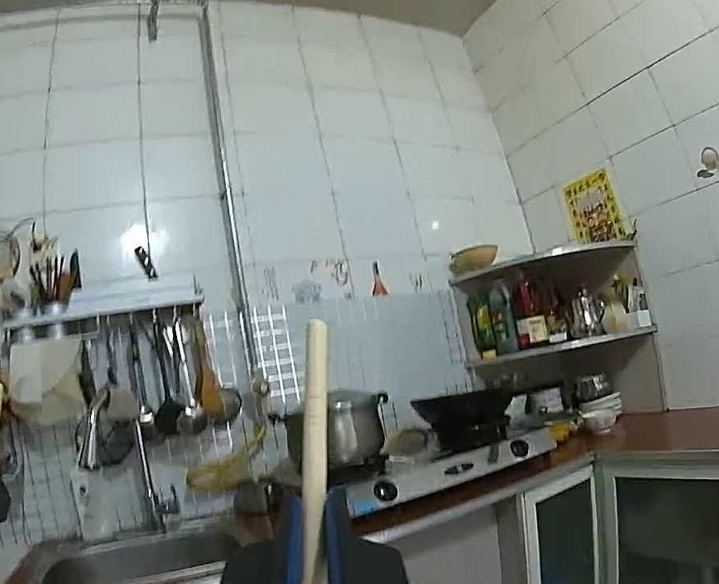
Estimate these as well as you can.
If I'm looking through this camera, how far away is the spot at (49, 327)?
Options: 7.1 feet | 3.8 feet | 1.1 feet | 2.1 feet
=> 3.8 feet
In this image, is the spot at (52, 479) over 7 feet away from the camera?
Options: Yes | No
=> No
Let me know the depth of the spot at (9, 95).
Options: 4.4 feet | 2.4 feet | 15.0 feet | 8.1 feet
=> 4.4 feet
